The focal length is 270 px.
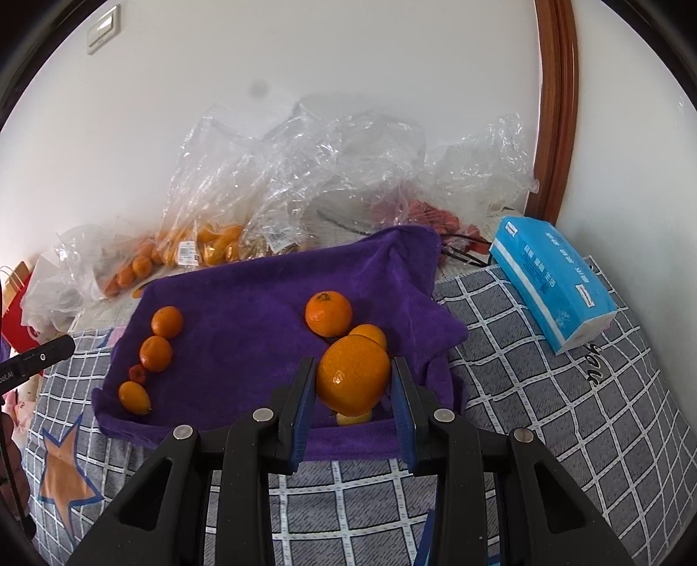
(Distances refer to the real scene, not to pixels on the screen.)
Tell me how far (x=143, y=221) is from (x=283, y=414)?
1.800 ft

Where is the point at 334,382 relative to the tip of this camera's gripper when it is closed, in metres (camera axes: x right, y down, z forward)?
(-0.009, -0.004, -0.028)

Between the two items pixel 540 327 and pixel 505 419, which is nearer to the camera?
pixel 505 419

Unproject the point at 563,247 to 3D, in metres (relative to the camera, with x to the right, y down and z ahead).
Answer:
(0.234, -0.055, 0.228)

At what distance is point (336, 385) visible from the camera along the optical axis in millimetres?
100

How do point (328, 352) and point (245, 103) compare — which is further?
point (245, 103)

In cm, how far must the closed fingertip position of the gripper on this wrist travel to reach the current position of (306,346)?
12.3

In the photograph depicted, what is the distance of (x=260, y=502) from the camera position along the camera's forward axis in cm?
4.3

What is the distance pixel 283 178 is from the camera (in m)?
0.304

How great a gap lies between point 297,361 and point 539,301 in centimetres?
24.5

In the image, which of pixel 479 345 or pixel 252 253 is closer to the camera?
pixel 479 345

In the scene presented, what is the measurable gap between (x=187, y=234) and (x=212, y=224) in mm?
48

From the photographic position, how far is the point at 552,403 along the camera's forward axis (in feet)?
0.557

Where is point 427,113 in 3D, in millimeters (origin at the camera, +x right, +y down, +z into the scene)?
(118, -293, 345)

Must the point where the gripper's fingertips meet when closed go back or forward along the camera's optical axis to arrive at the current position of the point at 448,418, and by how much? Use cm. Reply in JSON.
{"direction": "back", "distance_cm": 5.7}

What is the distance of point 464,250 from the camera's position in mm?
326

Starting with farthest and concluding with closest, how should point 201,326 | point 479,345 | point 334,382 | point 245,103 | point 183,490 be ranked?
point 245,103
point 201,326
point 479,345
point 334,382
point 183,490

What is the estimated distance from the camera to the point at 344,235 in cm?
33.6

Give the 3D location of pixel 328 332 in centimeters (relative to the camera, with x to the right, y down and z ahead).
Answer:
(-2.3, 3.2, 24.0)

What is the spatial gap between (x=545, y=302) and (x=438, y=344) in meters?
0.129

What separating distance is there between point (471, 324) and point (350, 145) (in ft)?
0.708

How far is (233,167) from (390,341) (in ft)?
1.040

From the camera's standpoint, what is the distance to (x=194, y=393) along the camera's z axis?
0.214m

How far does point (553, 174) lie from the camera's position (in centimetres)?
37.6

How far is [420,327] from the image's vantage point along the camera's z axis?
0.706 ft

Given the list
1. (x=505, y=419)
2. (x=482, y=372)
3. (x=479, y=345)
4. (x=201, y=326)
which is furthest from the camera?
(x=201, y=326)

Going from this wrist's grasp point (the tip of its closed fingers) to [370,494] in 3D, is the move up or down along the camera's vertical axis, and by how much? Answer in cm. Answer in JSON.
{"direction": "down", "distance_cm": 10.3}
